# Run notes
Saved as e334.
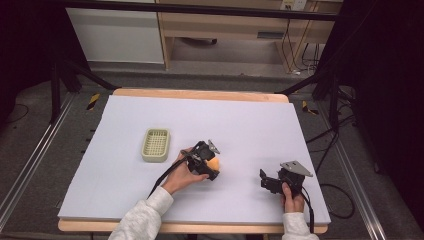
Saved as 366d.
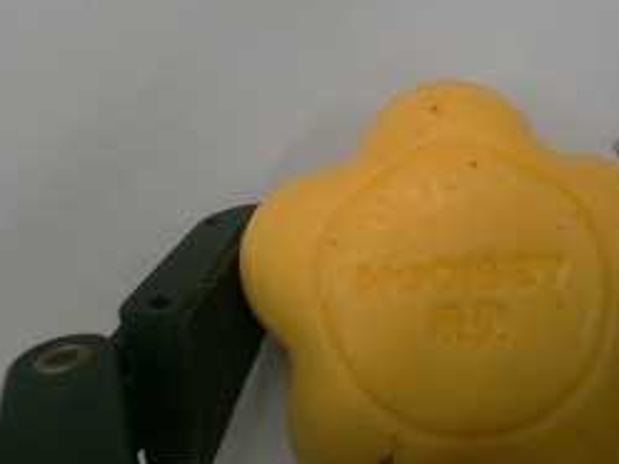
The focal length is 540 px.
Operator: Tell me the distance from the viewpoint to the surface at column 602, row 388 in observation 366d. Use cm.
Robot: Estimated at 6.0 cm.
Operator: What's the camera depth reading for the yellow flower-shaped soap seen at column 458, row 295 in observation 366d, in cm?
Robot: Maybe 6.2 cm.
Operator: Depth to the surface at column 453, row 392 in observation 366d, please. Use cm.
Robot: Close to 6.1 cm.
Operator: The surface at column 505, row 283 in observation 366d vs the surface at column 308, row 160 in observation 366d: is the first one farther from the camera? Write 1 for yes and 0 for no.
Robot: 0
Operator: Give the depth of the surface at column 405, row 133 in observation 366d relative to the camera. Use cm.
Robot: Close to 7.1 cm.
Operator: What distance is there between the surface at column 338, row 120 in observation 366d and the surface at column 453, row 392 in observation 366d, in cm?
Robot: 6.9 cm
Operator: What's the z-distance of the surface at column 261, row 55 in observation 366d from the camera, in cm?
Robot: Its depth is about 12.1 cm.
